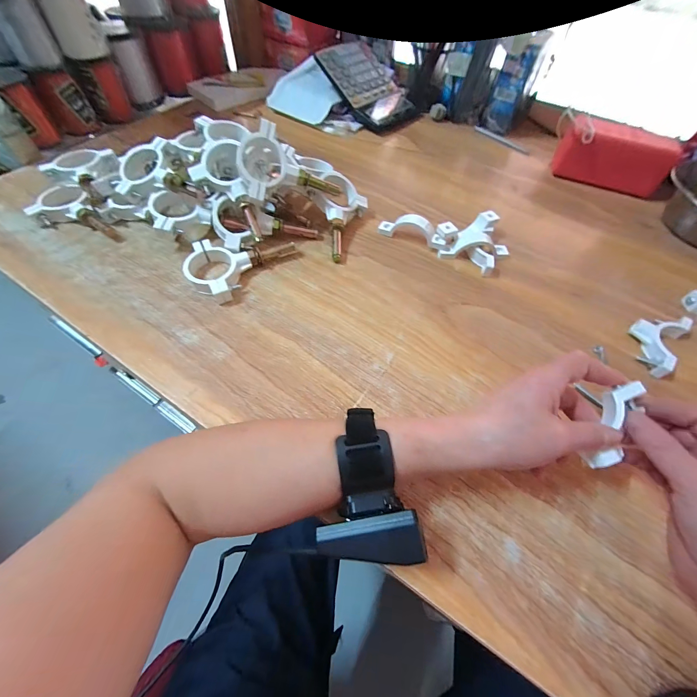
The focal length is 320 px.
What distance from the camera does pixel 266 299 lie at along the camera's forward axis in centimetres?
35.3

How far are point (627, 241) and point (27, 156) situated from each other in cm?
91.0

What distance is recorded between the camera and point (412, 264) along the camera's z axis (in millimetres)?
397

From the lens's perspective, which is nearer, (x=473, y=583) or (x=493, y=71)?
(x=473, y=583)

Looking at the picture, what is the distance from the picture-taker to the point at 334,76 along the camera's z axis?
0.57 meters

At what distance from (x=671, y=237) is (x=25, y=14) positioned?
97.9 cm

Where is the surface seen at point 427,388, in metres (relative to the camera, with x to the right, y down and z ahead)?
(0.076, 0.038, 0.303)

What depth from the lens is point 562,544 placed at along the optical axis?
239mm

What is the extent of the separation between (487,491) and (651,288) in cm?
36.3

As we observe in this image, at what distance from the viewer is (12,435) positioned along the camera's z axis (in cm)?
104.2

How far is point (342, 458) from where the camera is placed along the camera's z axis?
0.668 ft

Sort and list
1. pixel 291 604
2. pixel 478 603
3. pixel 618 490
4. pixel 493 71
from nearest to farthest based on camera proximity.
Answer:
pixel 478 603 → pixel 618 490 → pixel 291 604 → pixel 493 71

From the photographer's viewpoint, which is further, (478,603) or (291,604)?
(291,604)

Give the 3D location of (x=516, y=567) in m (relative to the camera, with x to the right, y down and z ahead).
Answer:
(0.122, 0.159, 0.229)

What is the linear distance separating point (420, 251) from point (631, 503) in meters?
0.33

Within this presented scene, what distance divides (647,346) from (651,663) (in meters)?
0.27

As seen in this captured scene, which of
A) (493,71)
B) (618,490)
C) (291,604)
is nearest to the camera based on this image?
(618,490)

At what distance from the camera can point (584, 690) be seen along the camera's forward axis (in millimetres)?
197

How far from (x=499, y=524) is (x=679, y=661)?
0.13 m

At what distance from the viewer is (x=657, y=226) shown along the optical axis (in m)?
0.48

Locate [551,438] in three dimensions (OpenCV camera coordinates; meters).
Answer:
(0.126, 0.056, 0.196)

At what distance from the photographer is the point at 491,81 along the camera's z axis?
57.5 cm

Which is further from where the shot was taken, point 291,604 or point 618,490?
point 291,604
